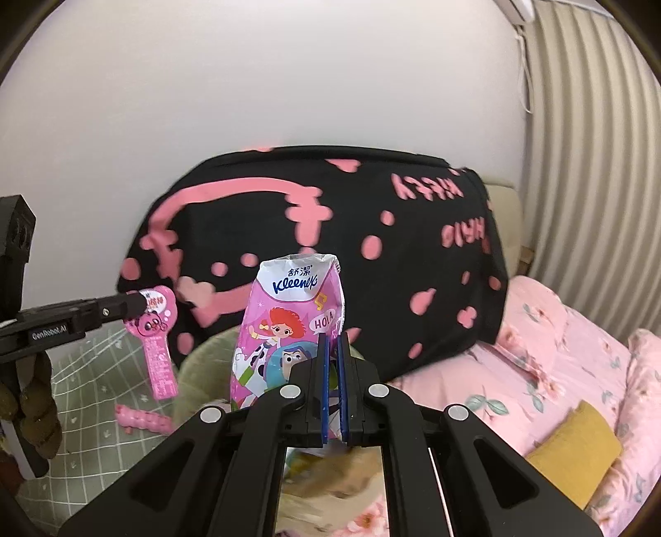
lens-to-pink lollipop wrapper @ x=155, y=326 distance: 17.3 centimetres
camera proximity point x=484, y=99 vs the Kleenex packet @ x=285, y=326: The Kleenex packet @ x=285, y=326
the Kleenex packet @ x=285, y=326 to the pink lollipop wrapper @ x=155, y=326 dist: 12.7 centimetres
